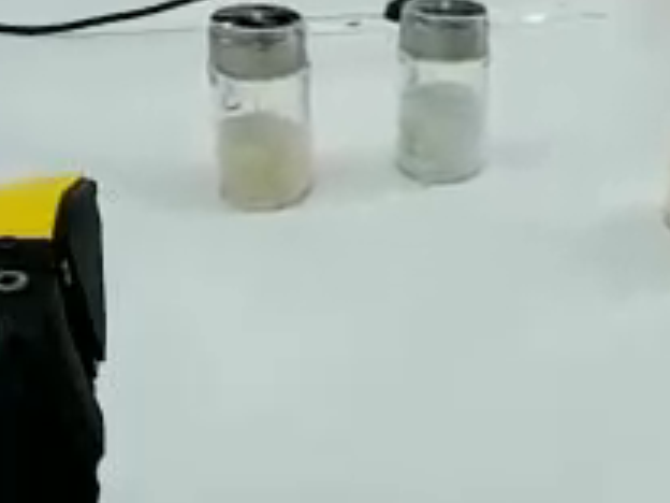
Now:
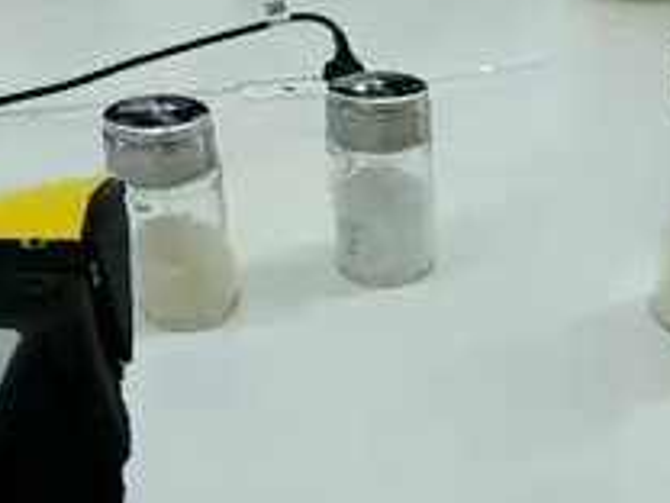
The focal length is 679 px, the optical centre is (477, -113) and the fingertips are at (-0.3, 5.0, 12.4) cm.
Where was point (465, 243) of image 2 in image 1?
[510, 152]
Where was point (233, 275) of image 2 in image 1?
[310, 162]
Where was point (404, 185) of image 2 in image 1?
[461, 97]
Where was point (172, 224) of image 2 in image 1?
[259, 118]
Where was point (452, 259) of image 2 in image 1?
[499, 163]
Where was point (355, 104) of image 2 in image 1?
[426, 19]
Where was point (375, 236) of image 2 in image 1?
[431, 140]
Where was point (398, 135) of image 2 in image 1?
[461, 48]
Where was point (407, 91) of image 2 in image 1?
[470, 13]
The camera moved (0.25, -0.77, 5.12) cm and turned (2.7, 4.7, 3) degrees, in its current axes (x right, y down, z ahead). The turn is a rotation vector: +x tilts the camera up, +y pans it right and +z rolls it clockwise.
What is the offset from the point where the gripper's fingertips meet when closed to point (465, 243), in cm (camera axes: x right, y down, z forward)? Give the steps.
Match in image 1: (510, 152)
Lens distortion: too large to triangulate
Depth by eye: about 29.6 cm
Right of the camera: about -0.6 cm
Down from the camera: about 17.2 cm
Offset = (right, down, depth) - fingertips = (-0.6, 17.2, 29.6) - (-0.3, 5.0, 12.4) = (-0.3, 12.2, 17.2) cm
Would the fingertips close on that exact spot? no
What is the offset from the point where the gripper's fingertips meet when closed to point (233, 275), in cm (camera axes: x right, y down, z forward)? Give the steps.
Match in image 1: (310, 162)
Lens distortion: too large to triangulate
Depth by eye: about 22.7 cm
Right of the camera: about -9.8 cm
Down from the camera: about 15.5 cm
Offset = (right, down, depth) - fingertips = (-9.8, 15.5, 22.7) - (-0.3, 5.0, 12.4) = (-9.5, 10.5, 10.3) cm
Would the fingertips close on that exact spot? no
